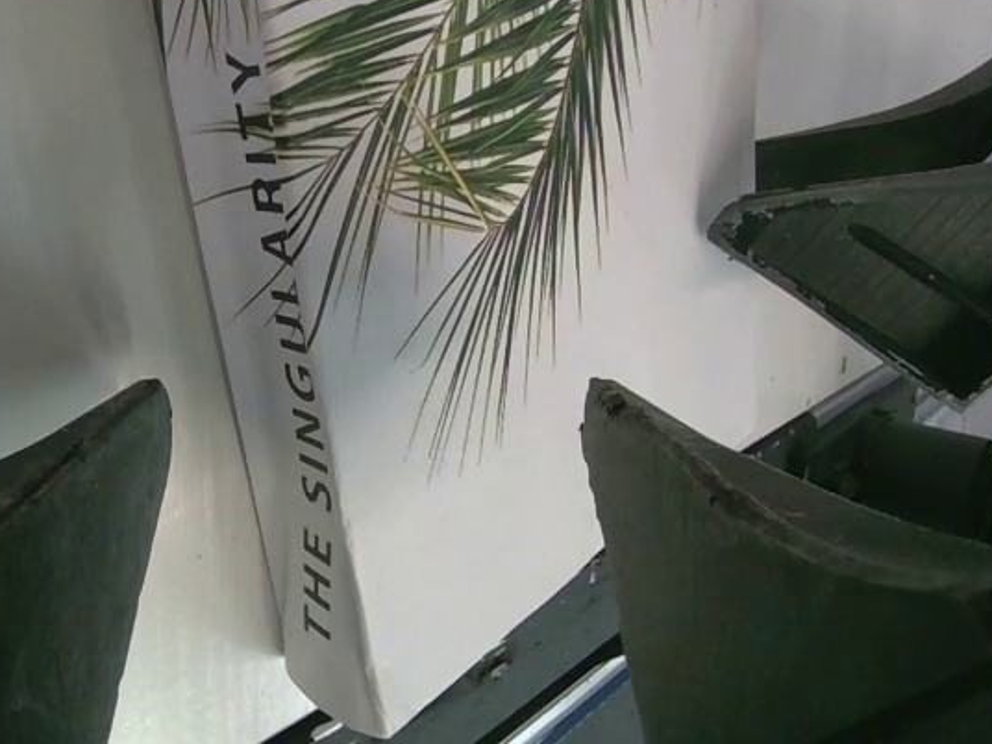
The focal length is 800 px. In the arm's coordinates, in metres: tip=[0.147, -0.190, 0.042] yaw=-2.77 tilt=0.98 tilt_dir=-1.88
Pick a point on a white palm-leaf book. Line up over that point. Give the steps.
White palm-leaf book: pixel (458, 23)
Spot straight below the gripper: (356, 391)
Offset right in the picture: about 0.024 m
Offset up in the picture: about 0.069 m
Picture right, in the arm's axes = (cos(yaw), sin(yaw)) = (cos(-2.77), sin(-2.77)) = (-0.932, -0.363)
Picture up, in the arm's axes = (-sin(yaw), cos(yaw)) = (0.363, -0.932)
Move = offset right * picture right + offset up * picture up = 0.024 * (-0.932, -0.363) + 0.069 * (0.363, -0.932) = (0.003, -0.073) m
Target = tip + move = (0.147, -0.190) + (0.003, -0.073) = (0.150, -0.263) m
Distance to move = sqrt(0.003^2 + (-0.073)^2) = 0.073 m
Lined up before moving (within 0.02 m)? 0.073 >= 0.02, so no
